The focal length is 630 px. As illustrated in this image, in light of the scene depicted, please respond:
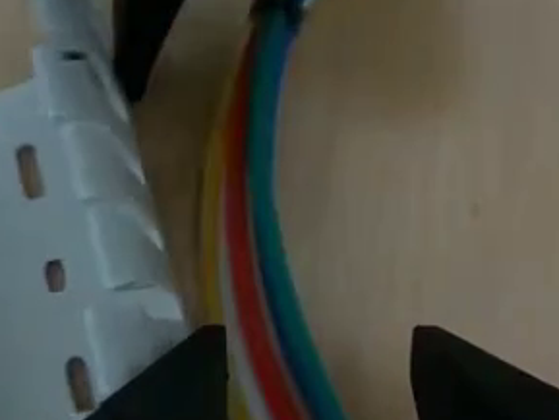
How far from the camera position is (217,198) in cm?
14.3

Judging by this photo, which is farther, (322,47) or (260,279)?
(322,47)

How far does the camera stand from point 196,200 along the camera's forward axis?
14.7 cm

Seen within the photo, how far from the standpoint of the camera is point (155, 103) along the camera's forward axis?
0.15m

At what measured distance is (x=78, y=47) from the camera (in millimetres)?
121

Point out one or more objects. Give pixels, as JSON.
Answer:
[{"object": "cables", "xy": [265, 239]}]

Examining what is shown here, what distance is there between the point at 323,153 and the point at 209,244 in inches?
1.41

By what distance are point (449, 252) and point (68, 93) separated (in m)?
0.09

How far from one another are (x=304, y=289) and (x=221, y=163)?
35mm

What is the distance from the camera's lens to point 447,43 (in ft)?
0.53

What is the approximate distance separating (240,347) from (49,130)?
0.07 m

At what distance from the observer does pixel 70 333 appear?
135 millimetres

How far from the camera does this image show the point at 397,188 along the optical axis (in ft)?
0.50

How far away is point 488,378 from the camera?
0.08 m

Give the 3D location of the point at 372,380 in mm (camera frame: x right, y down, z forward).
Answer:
(21, 38, 139)

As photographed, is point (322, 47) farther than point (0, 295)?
Yes

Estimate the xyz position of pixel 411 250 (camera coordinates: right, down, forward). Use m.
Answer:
(0.031, 0.010, 0.147)
